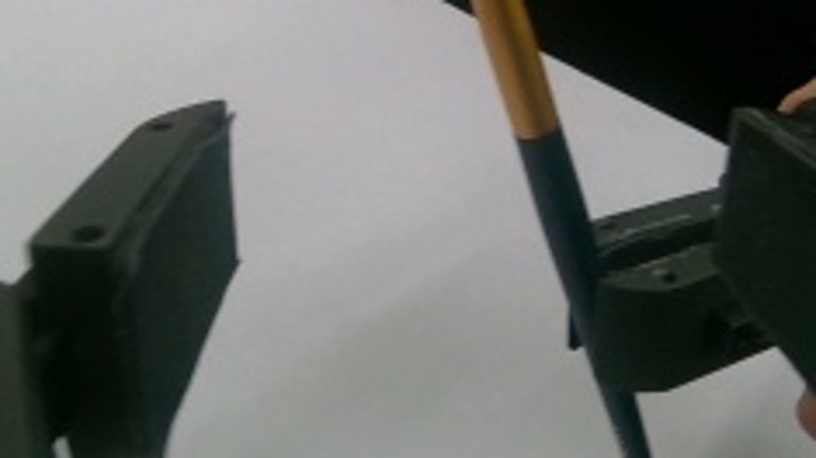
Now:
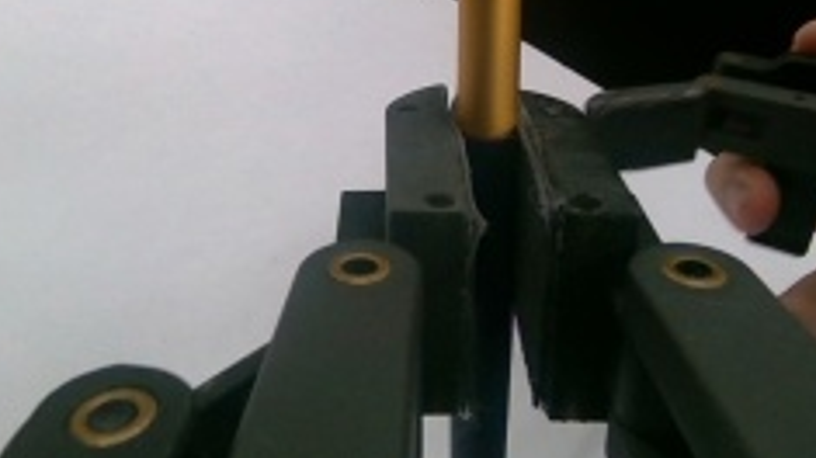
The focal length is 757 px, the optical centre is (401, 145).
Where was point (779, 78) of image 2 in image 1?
moved
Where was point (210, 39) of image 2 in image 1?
[227, 64]
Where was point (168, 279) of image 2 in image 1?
hidden
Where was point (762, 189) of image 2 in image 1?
moved
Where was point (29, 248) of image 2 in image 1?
hidden
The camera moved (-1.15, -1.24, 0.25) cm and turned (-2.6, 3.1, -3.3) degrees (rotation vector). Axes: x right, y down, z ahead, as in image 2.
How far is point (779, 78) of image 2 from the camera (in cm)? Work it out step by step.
Same point in image 1: it moved, so can't triangulate
Depth by eye ~ 21.1 cm
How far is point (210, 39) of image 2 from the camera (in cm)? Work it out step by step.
Same point in image 1: (227, 64)
Lens distortion: small
Without the rotation = (227, 64) rotated by (2.6, -3.1, 3.3) degrees = (188, 16)
Parallax in y = 16 - 39 = -23 px
Pixels from centre = 16 - 145 = -129 px
Depth = (focal length * move down - pixels from centre * move ahead) / parallax = (757 * (-1.24) - (-129) * 0.25) / (-23) = (-938.68 - (-32.25)) / (-23) = -906.43 / (-23) = 39.4 cm
